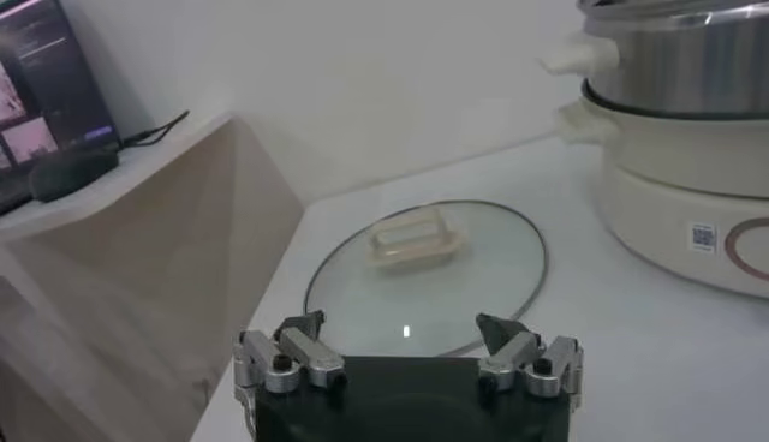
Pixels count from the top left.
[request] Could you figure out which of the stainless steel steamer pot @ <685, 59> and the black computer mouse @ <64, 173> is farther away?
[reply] the black computer mouse
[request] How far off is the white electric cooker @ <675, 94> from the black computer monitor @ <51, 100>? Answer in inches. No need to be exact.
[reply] 33 inches
